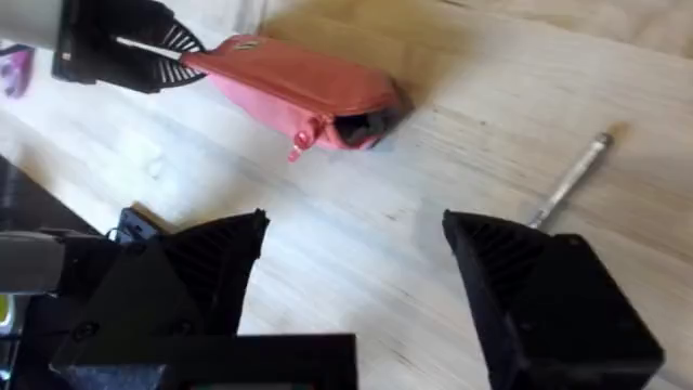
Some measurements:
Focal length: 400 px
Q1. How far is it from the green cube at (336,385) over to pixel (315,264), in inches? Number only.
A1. Green cube not visible.

Q2. How far does pixel (59,252) lie from the point of view of this shot, in inches? Number only.
A2. 16.0

Q3. Between pixel (544,229) and pixel (389,94), how far is it, in inches? Number only.
A3. 6.9

Q4. At which pixel can you see a pen, and how far away, in inches?
A4. (569,178), 12.5 in

